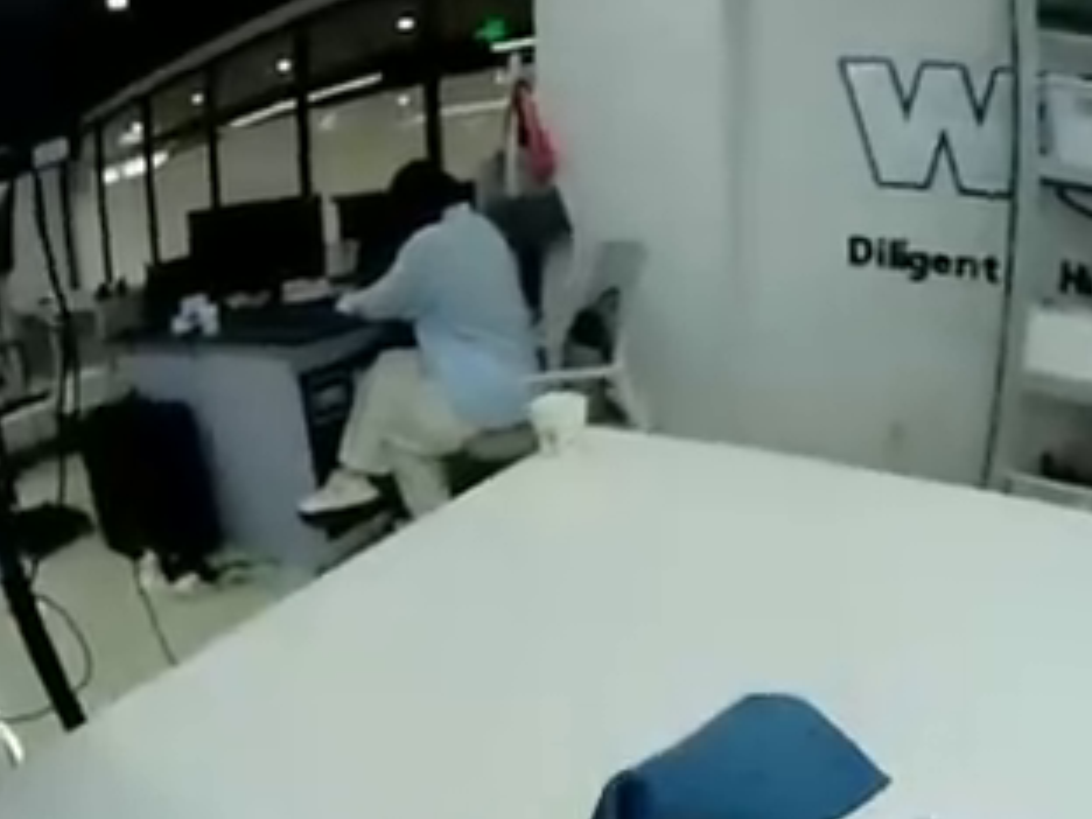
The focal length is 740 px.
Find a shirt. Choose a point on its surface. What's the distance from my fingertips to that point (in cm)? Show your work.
Where the fingertips would meet: pixel (649, 800), depth ≈ 12.8 cm
Shirt: pixel (449, 285), depth ≈ 199.6 cm
Forward = object depth − fingertip depth = 199.6 − 12.8 = 186.8 cm
Right of the fingertips ≈ -39.7 cm
Down from the fingertips ≈ -65.0 cm
Total distance = √(forward² + right² + down²) = √(186.8² + (-39.7)² + (-65.0)²) = 201.7 cm
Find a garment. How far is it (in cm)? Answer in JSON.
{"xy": [400, 428], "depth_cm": 212.6}
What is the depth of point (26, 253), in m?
4.393
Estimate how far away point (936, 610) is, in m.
0.616
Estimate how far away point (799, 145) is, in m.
2.254
